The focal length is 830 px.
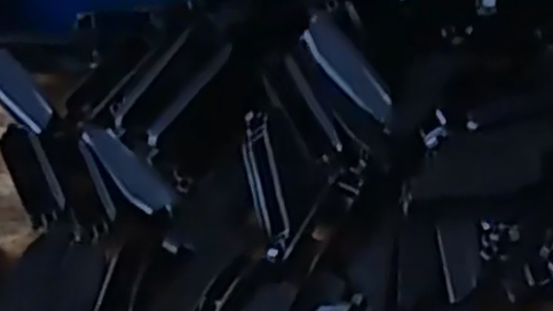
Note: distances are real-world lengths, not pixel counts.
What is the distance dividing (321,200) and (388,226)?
0.03 metres

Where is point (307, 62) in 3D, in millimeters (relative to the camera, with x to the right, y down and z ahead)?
(16, -47, 420)

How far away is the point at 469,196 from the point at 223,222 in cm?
11.5

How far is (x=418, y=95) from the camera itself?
0.41 m

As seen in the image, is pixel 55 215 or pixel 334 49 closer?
pixel 55 215

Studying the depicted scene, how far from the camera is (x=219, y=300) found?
13.55 inches

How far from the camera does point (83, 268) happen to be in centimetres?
36.4

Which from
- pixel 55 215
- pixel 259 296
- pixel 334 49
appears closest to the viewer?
pixel 259 296

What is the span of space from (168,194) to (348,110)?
0.313 ft

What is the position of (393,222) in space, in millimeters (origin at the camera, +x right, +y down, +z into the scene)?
(53, 30, 373)

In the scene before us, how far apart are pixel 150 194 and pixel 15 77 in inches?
4.51

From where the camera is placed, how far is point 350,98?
410mm

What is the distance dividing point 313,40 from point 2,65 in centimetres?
16.7

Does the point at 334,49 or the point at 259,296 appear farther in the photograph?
the point at 334,49

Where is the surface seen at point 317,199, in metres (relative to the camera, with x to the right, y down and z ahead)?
(0.019, 0.020, 0.380)

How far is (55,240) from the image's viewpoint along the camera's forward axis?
37.8 cm

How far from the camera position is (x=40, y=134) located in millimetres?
420

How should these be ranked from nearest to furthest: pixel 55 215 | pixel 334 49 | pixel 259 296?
pixel 259 296, pixel 55 215, pixel 334 49

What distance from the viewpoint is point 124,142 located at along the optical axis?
407 millimetres

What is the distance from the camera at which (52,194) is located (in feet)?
1.28

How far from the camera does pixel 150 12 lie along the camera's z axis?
0.47 meters

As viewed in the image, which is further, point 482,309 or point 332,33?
point 332,33

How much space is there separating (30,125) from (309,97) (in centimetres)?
13.8
